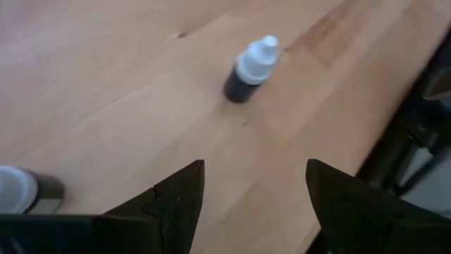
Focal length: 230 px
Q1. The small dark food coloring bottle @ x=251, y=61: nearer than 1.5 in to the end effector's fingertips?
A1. no

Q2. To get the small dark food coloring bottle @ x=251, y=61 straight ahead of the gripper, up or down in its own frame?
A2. up

